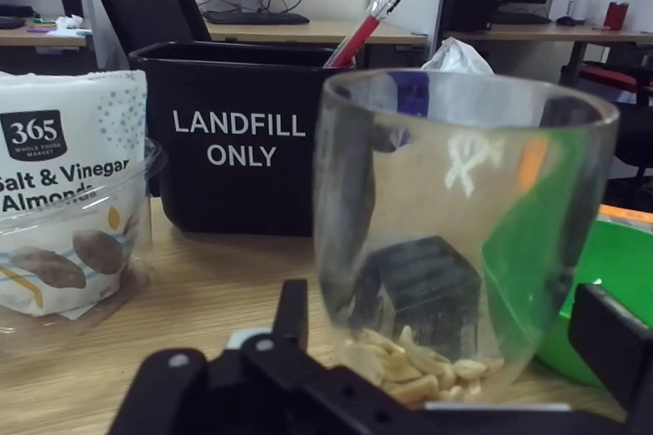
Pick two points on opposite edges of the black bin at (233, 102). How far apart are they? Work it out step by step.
Physical size ≈ 19.2 cm
Opposite edges: (231, 232), (238, 44)
Size in pixels = sqrt((238 - 231)^2 + (232 - 44)^2) = 188 px
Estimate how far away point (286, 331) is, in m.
0.123
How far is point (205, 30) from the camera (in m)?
1.027
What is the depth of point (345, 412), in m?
0.085
